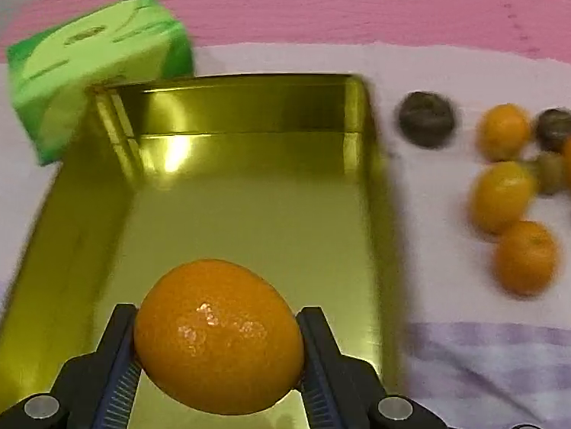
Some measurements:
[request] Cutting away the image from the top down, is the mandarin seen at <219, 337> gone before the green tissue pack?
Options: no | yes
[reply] no
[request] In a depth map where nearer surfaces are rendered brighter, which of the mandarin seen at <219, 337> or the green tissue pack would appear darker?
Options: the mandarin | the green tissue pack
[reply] the green tissue pack
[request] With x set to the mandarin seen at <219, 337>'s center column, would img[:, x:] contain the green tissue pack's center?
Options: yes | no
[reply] no
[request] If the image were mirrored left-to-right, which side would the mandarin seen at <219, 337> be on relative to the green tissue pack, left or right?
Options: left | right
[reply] left
